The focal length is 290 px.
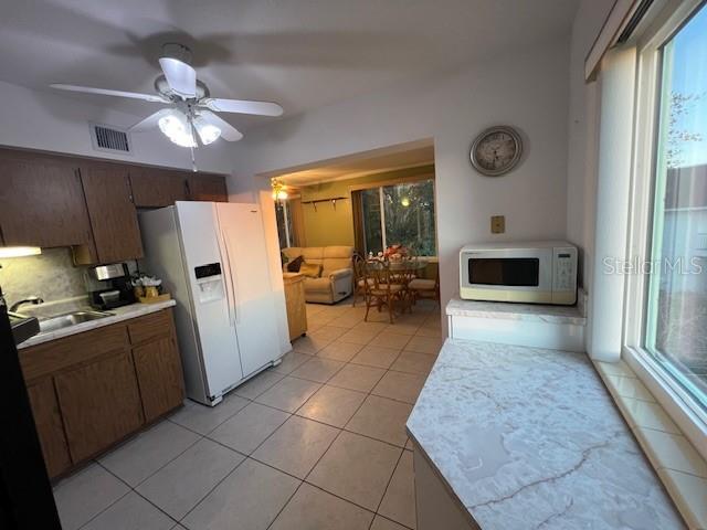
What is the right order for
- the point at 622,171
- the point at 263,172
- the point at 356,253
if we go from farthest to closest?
the point at 356,253, the point at 263,172, the point at 622,171

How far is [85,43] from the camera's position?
146 cm

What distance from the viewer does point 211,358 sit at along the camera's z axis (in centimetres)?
235

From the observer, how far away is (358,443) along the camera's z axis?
183 centimetres

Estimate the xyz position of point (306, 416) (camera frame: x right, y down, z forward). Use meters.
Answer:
(-0.35, 1.13, 2.13)

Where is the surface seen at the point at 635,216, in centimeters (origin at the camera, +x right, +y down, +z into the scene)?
(106, -18, 107)

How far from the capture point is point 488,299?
1.64m

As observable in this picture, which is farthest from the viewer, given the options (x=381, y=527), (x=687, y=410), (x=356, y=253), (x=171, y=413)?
(x=356, y=253)

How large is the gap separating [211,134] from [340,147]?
1032mm

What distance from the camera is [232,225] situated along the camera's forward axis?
2.53 metres

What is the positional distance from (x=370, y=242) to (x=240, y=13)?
15.2ft

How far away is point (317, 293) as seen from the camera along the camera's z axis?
16.6 ft

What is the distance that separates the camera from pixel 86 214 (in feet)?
6.79

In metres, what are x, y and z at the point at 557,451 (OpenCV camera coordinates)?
(0.55, 0.51, 0.78)

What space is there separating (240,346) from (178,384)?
0.53 meters

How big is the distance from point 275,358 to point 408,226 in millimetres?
3522

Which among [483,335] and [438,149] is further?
[438,149]

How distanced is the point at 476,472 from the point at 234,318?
2257 mm

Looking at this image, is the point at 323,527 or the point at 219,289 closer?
the point at 323,527

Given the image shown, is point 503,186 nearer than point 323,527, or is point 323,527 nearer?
point 323,527

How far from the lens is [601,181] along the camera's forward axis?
3.67 ft

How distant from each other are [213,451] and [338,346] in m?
1.64

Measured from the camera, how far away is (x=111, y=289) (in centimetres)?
231
